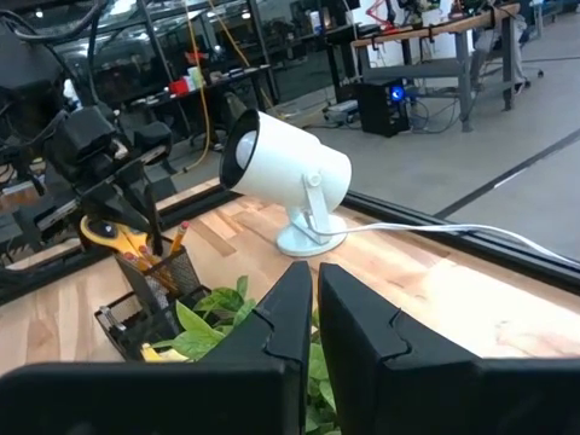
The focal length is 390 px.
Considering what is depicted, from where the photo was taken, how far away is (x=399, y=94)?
3.470 metres

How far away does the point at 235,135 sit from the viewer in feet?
1.748

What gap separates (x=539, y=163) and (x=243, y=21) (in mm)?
3405

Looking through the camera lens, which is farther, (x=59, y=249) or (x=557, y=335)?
(x=59, y=249)

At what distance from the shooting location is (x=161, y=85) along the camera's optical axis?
13.999 ft

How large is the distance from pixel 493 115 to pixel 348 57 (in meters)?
1.844

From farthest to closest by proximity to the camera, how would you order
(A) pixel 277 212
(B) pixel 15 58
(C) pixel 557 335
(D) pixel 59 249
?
1. (D) pixel 59 249
2. (A) pixel 277 212
3. (B) pixel 15 58
4. (C) pixel 557 335

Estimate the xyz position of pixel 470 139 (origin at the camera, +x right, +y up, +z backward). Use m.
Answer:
(1.376, 0.595, -3.010)

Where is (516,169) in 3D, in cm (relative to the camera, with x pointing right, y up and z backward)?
(138.6, 29.3, -241.8)

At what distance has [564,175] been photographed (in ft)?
7.256

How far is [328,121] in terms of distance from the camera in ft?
14.742

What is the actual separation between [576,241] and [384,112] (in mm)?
2115

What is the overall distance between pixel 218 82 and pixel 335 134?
1.298 m

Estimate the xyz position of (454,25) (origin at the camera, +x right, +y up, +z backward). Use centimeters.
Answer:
(122.5, 142.4, -291.1)

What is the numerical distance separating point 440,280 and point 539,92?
4.038m

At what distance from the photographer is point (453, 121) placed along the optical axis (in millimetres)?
3441

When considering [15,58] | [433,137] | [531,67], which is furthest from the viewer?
[531,67]

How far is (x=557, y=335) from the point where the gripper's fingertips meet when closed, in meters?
0.318

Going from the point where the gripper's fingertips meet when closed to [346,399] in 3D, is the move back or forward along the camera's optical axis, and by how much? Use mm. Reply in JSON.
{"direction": "back", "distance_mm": 28}

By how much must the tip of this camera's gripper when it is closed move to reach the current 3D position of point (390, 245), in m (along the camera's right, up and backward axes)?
(0.120, -0.019, -0.398)

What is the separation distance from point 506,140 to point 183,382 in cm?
326.7

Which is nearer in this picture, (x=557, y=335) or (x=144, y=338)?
(x=557, y=335)

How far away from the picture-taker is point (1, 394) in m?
0.034

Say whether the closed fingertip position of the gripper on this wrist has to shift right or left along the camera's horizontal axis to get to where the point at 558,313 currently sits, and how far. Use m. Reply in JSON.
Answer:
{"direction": "right", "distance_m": 0.229}

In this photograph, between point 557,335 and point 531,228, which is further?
point 531,228

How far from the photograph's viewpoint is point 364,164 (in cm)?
310.6

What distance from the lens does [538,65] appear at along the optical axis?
424.0 cm
